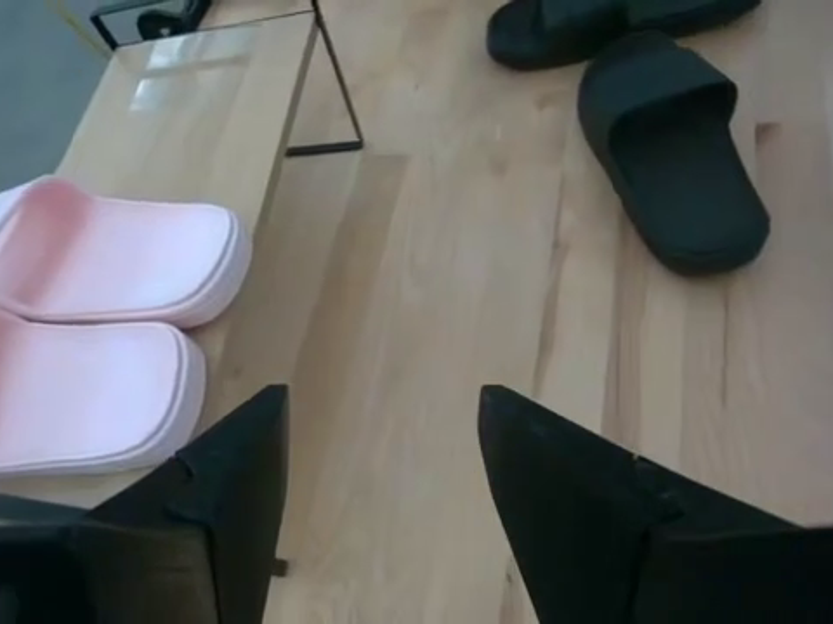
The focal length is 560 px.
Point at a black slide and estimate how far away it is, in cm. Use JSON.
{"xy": [656, 96], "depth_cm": 42.1}
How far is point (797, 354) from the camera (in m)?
0.364
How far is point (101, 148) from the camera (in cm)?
45.2
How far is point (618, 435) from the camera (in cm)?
37.3
